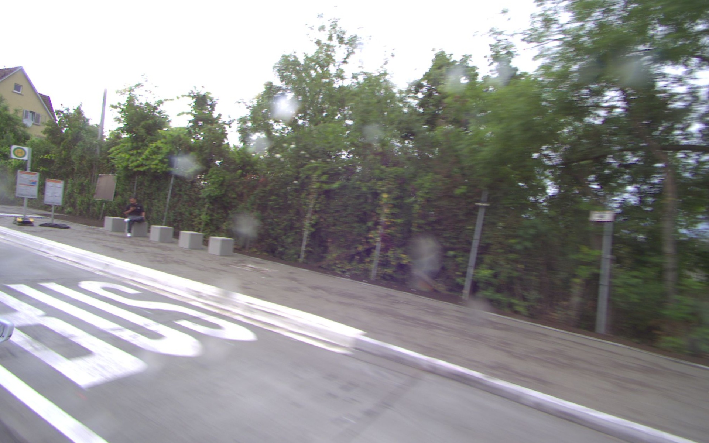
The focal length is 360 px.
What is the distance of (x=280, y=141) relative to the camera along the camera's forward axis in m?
12.5

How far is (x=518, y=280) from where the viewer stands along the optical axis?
26.1 ft

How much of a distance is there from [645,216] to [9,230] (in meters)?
16.5

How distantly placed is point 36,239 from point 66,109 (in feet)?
48.4

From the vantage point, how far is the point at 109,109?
1543 cm

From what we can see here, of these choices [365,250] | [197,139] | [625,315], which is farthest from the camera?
[197,139]

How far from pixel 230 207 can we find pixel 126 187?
639cm

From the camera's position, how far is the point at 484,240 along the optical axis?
26.9 ft

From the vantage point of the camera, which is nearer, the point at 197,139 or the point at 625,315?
the point at 625,315

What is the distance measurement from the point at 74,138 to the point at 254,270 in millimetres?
17014

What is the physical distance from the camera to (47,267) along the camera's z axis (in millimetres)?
7351

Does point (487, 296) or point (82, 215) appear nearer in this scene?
point (487, 296)

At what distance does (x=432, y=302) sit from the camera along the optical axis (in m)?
7.86

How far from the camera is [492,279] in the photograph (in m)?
7.67

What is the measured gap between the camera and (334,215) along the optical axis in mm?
10606

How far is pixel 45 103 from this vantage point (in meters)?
46.4

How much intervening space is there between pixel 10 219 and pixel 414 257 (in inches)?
619

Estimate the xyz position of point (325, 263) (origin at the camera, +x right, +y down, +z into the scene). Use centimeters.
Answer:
(-88, 89, 1047)

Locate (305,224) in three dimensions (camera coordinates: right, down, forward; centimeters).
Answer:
(-152, -19, 1088)

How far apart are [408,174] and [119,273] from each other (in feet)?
23.5

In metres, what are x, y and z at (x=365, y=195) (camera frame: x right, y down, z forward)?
(0.26, -0.95, 9.97)

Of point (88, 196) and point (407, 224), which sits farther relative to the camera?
point (88, 196)

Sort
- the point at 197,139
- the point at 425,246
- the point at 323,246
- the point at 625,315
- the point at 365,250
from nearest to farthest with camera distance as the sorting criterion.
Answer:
1. the point at 625,315
2. the point at 425,246
3. the point at 365,250
4. the point at 323,246
5. the point at 197,139
